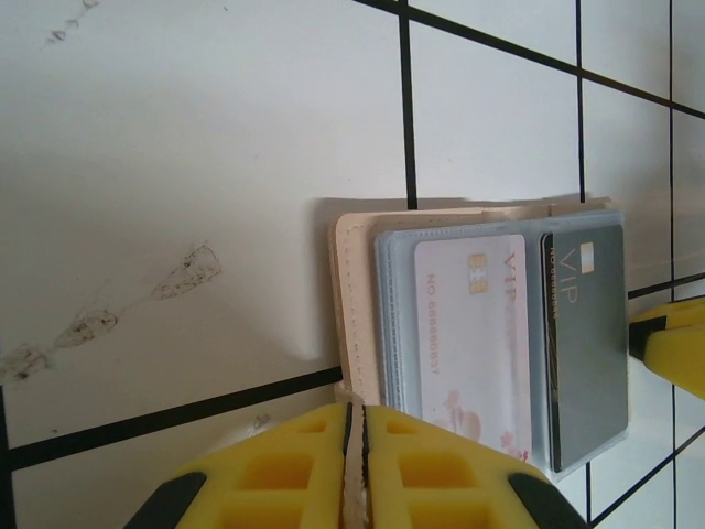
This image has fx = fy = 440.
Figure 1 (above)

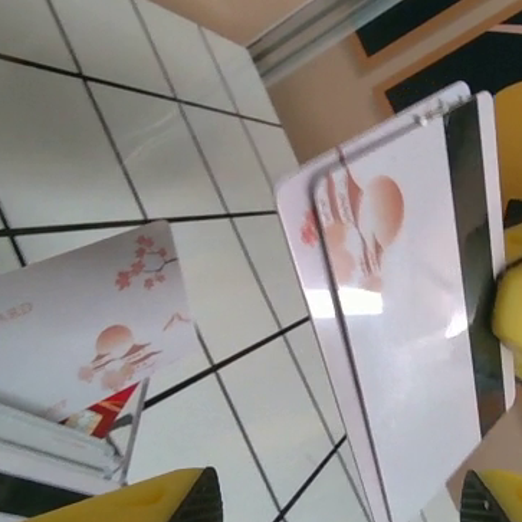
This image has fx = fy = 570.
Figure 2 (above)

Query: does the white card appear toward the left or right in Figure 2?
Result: left
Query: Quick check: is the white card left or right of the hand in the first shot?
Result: right
